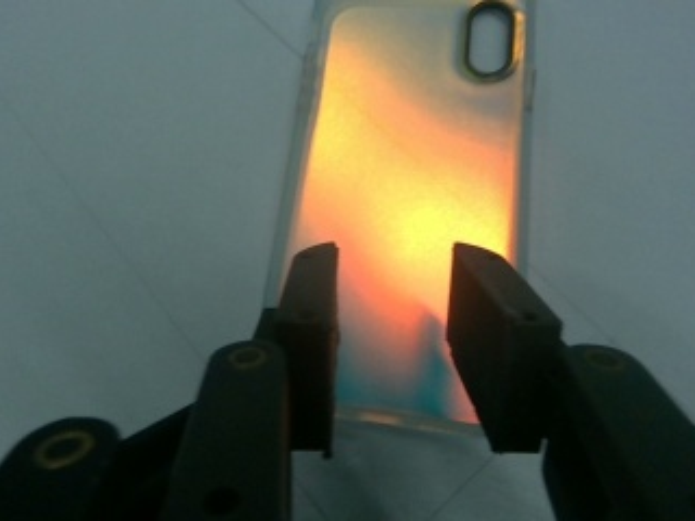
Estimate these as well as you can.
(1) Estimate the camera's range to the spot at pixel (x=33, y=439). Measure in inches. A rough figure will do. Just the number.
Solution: 2
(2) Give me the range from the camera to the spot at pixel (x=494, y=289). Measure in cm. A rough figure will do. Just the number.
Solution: 8
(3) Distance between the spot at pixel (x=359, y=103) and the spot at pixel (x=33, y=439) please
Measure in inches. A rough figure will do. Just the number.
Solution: 5
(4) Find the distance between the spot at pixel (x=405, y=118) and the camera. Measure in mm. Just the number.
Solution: 158
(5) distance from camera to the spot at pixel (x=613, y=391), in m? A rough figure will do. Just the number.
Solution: 0.06
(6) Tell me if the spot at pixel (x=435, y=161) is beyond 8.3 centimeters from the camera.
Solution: yes
